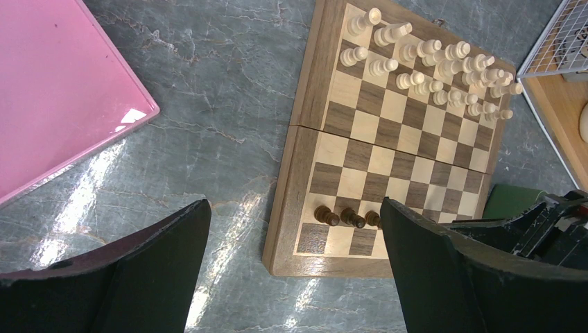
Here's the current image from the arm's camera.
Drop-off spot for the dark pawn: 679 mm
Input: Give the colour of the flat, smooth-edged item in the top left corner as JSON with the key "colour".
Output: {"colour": "pink"}
Input: Camera-to-pink tray seen at (56, 90) range?
Output: About 0.214 m
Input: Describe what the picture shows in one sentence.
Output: A chessboard with pale pieces at one end and a few dark pieces at the other lies on a dark, marble-look surface, seen from above between black gripper fingers.
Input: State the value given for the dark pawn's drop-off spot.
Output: 679 mm
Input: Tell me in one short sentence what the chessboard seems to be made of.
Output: The chessboard seems to be made of wood.
